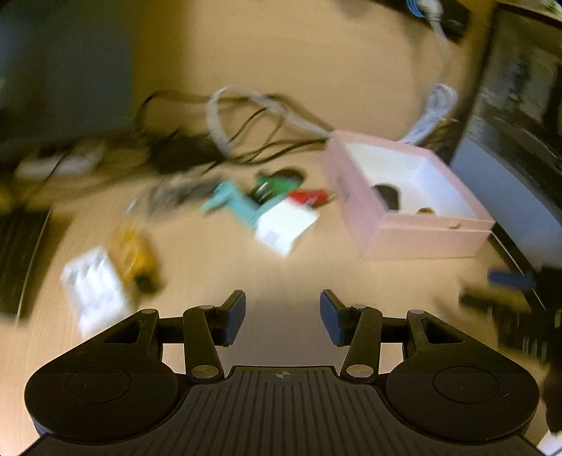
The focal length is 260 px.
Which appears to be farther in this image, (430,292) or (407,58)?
(407,58)

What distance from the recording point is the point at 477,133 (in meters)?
0.375

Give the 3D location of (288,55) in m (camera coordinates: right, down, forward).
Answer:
(0.007, -0.270, 0.339)

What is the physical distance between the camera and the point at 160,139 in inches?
13.76

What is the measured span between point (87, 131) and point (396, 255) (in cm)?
37.3

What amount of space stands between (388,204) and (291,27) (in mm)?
296

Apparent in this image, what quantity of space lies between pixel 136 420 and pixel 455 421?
0.070 meters

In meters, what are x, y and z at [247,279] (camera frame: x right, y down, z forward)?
(-0.033, 0.043, 0.236)

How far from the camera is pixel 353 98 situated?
407mm

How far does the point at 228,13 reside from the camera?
0.272 m

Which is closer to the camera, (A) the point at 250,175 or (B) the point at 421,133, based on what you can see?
(A) the point at 250,175

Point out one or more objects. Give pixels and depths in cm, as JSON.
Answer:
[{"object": "pink box", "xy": [418, 225], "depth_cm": 25.2}, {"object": "table", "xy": [299, 274], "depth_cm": 25.0}]

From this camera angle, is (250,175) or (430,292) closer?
(430,292)

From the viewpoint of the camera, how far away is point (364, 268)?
269mm

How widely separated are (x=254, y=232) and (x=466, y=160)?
0.414 m

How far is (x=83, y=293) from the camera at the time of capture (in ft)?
0.585

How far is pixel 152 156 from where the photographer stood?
0.320 m

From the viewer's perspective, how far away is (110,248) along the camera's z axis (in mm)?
229
